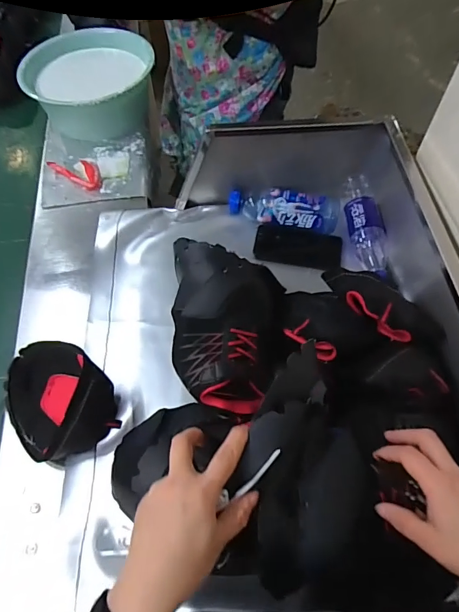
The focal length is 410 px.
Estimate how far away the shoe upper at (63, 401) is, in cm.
60.9
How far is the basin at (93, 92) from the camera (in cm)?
96.4
